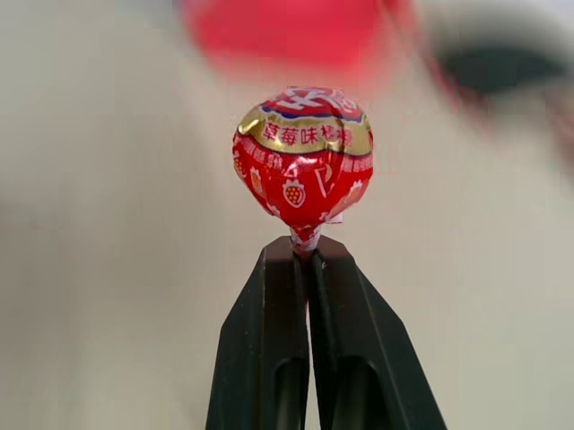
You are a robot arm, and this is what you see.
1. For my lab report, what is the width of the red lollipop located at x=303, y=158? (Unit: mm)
30
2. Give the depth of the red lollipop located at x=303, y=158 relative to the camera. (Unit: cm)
7.0
